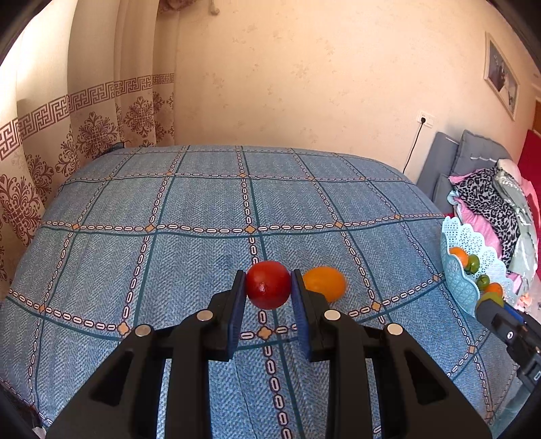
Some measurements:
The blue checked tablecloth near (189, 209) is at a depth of 262 millimeters.
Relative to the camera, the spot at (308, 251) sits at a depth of 246 millimeters.
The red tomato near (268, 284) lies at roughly 109 millimeters from the camera.
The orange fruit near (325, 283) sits 181 millimeters from the camera.
